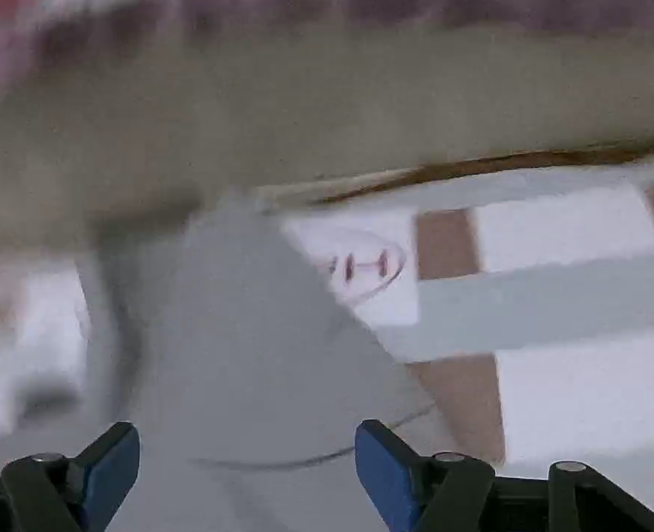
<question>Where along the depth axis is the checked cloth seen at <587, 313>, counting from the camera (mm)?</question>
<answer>Roughly 316 millimetres.</answer>
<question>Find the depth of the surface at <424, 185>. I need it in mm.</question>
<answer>Roughly 440 millimetres.</answer>
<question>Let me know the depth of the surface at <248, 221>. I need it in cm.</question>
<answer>Roughly 47.4 centimetres.</answer>
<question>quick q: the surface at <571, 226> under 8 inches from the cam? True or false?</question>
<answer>False.</answer>
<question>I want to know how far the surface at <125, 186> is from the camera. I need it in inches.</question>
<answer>Roughly 18.6 inches.</answer>
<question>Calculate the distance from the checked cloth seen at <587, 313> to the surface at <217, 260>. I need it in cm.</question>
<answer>Roughly 28.6 centimetres.</answer>
